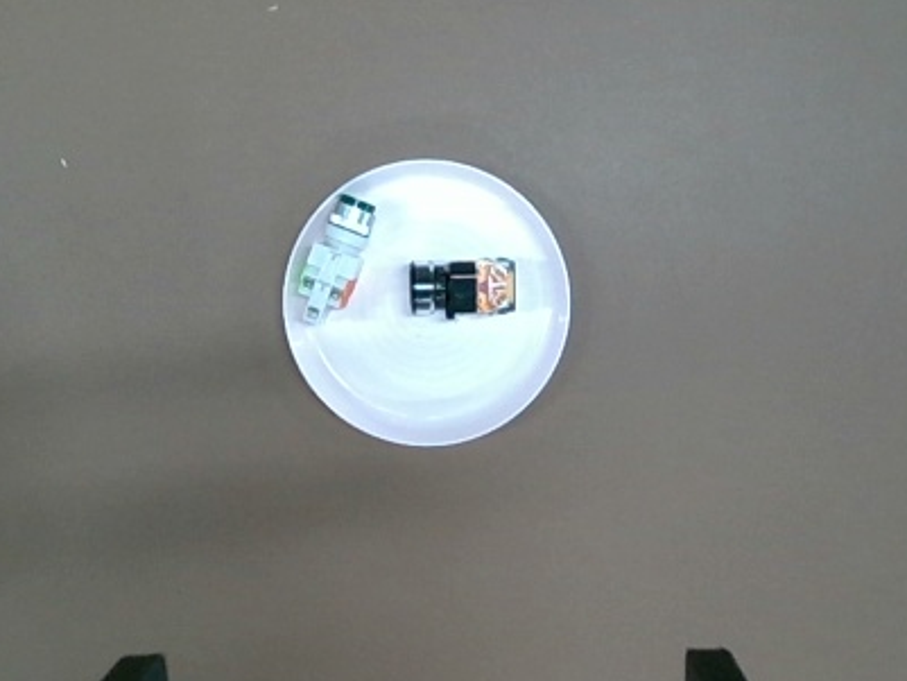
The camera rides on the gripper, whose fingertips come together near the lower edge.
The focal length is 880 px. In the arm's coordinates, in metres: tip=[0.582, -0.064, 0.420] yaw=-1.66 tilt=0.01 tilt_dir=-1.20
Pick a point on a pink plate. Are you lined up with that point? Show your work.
Pink plate: pixel (437, 397)
Spot straight below the gripper: (455, 369)
Error right in the picture ≈ -0.012 m
Error up in the picture ≈ -0.018 m
Picture right, in the arm's axes = (cos(yaw), sin(yaw)) = (cos(-1.66), sin(-1.66)) = (-0.089, -0.996)
Picture up, in the arm's axes = (-sin(yaw), cos(yaw)) = (0.996, -0.089)
Move = error right * picture right + error up * picture up = -0.012 * (-0.089, -0.996) + (-0.018) * (0.996, -0.089) = (-0.017, 0.014) m
New position = tip + move = (0.582, -0.064) + (-0.017, 0.014) = (0.565, -0.050) m
Length of the move = sqrt((-0.017)^2 + 0.014^2) = 0.022 m
Lined up (within 0.02 m)? 0.022 >= 0.02, so no
